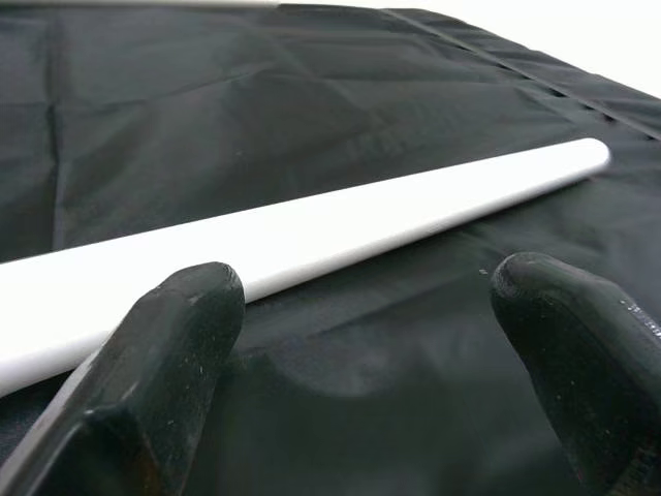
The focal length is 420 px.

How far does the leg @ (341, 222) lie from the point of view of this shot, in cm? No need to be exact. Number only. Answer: 15
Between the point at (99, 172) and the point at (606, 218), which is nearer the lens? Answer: point at (99, 172)
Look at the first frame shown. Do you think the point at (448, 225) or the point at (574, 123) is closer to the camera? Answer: point at (448, 225)
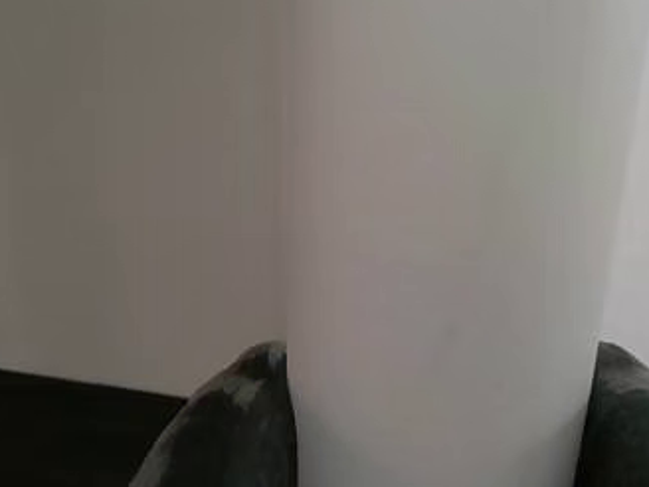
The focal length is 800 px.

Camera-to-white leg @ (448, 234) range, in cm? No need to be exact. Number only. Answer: 7
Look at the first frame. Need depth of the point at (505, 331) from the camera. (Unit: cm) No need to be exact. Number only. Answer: 9
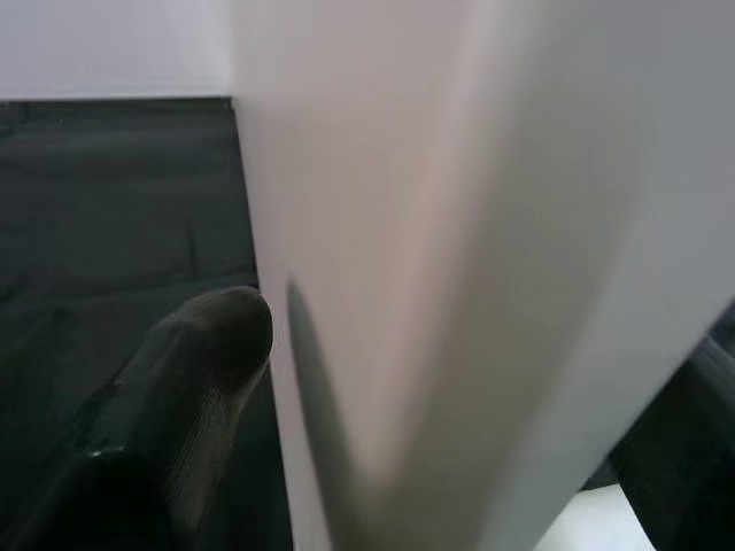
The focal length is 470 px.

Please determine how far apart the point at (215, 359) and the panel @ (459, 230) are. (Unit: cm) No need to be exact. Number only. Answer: 4
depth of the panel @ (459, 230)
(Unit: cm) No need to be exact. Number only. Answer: 5
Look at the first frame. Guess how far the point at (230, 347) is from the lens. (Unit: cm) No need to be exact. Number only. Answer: 9
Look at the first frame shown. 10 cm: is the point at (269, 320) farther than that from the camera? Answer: Yep.
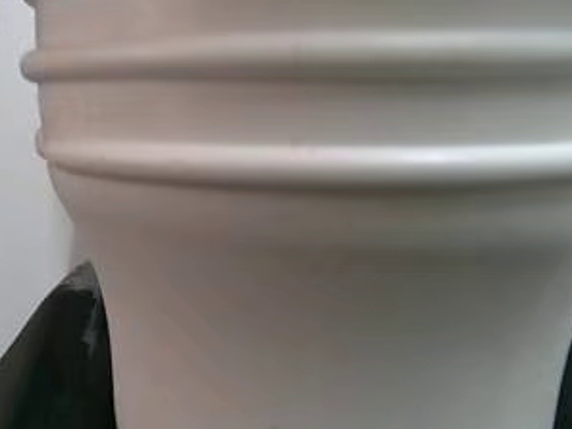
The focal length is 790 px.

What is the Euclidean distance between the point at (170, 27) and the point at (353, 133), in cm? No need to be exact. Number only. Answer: 2
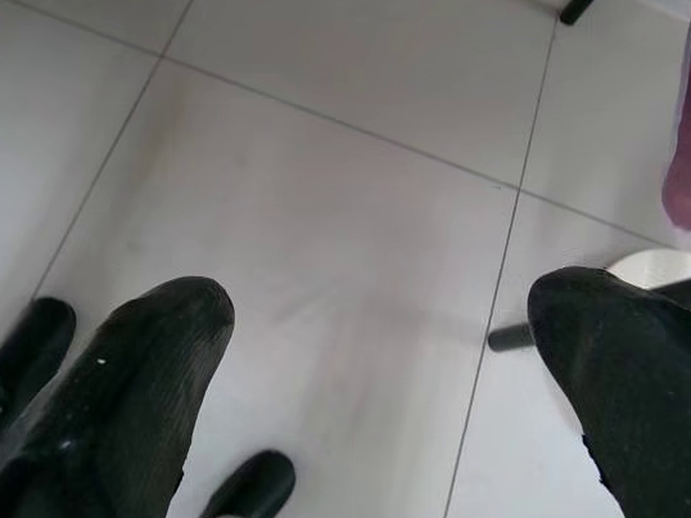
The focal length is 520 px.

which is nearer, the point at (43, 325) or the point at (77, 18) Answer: point at (43, 325)
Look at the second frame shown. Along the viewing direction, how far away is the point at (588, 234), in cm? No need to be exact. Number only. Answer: 7
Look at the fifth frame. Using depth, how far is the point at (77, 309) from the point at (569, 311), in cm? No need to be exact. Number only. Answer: 66
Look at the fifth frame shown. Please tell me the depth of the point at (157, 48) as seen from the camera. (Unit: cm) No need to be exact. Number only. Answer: 76
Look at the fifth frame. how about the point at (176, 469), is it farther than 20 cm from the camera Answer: Nope.
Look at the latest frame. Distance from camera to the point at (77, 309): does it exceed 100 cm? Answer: Nope.
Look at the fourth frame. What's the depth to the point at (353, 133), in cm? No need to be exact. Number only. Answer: 6
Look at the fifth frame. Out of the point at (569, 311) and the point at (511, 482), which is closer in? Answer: point at (569, 311)
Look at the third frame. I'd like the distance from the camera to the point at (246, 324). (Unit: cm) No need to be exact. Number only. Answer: 8
